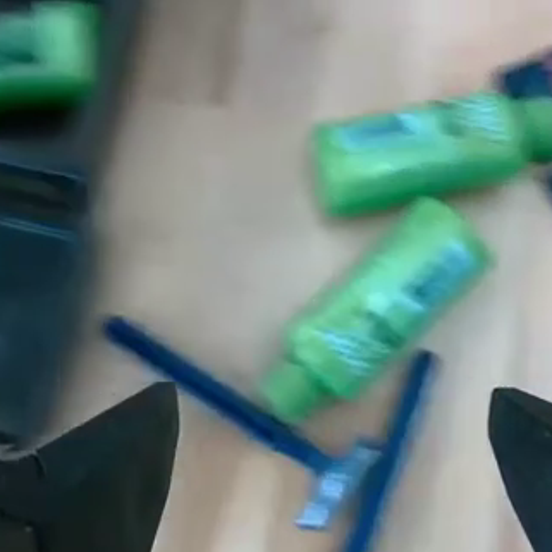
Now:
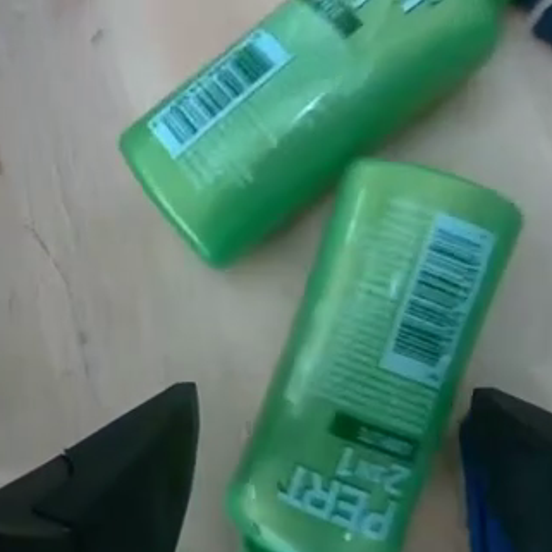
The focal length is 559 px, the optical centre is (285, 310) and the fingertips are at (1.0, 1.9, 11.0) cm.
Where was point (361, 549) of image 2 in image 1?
[349, 378]
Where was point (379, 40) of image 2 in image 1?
[466, 147]
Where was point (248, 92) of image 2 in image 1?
[391, 136]
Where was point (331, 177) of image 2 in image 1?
[410, 198]
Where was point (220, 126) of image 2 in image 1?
[371, 147]
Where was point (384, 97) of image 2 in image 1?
[454, 173]
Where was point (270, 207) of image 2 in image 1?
[377, 199]
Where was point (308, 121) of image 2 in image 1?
[414, 167]
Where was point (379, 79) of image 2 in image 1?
[456, 165]
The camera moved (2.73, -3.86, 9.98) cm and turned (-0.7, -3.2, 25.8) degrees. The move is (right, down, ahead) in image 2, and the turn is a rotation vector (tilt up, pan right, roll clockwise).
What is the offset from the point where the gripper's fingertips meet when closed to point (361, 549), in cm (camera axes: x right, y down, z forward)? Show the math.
Same point in image 1: (349, 378)
Lens distortion: small
With the camera's turn undone = (349, 378) rotated by (0.7, 3.2, -25.8) degrees = (402, 330)
Disparity in y = 330 - 549 = -219 px
Pixels from centre = 330 - 310 = 20 px
Depth = (focal length × move down - pixels from centre × move ahead) / disparity = (559 × (-3.86) - 20 × 9.98) / (-219) = (-2157.74 - 199.6) / (-219) = -2357.34 / (-219) = 10.8 cm
Right of the camera = (x - centre x) × depth / focal length = (361 - 285) × 10.8 / 559 = 1.5 cm
Down from the camera = (y - centre y) × depth / focal length = (549 - 310) × 10.8 / 559 = 4.6 cm
From the fingertips = (right, down, depth) - fingertips = (1.5, 4.6, 10.8) - (1.0, 1.9, 11.0) = (0.5, 2.7, -0.2) cm
If I closed now, would that point be between the fingertips? no
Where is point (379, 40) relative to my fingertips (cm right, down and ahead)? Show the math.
Same point in image 1: (466, 147)
Lens distortion: small, but the parallax is too slight for a reliable depth
Depth by eye ≈ 11.0 cm
Right of the camera = (x - centre x) × depth / focal length = (379 - 285) × 11.0 / 559 = 1.8 cm
Down from the camera = (y - centre y) × depth / focal length = (40 - 310) × 11.0 / 559 = -5.3 cm
From the fingertips = (right, down, depth) - fingertips = (1.8, -5.3, 11.0) - (1.0, 1.9, 11.0) = (0.8, -7.2, 0.0) cm
If I closed now, would that point be between the fingertips? no
